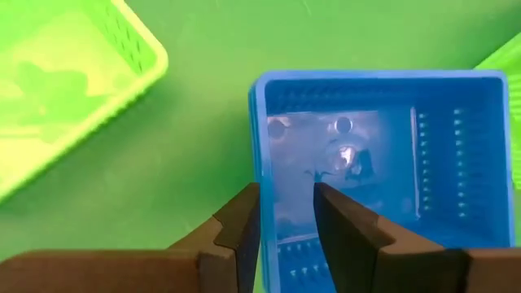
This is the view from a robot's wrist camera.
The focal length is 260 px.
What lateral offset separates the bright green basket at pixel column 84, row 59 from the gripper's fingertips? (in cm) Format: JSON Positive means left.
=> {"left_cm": 11.8}
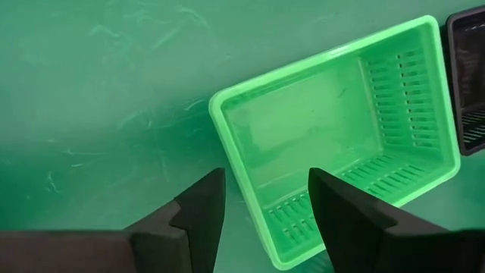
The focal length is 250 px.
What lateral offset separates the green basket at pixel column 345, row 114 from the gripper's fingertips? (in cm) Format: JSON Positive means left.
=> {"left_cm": -7.8}
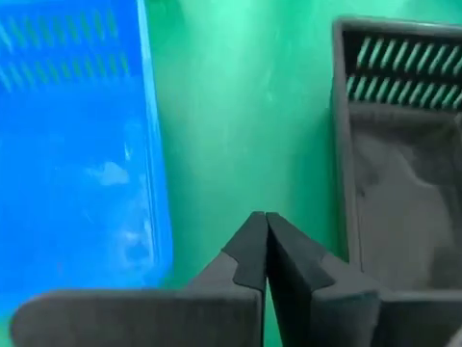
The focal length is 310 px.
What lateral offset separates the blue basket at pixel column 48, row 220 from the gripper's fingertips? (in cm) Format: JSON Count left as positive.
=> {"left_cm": 10.7}
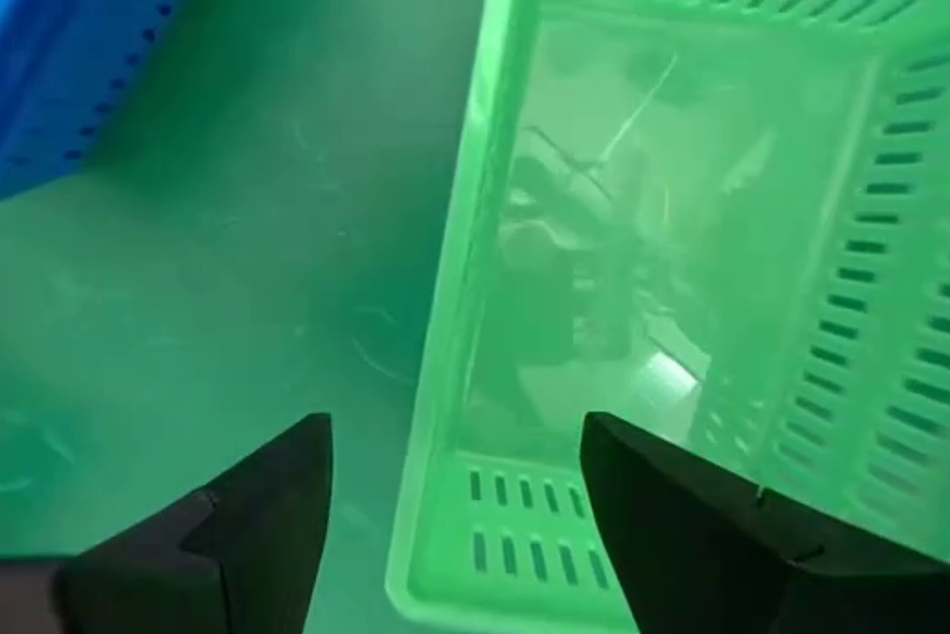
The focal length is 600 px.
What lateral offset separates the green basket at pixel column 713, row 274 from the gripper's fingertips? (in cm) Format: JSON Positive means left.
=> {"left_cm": -7.4}
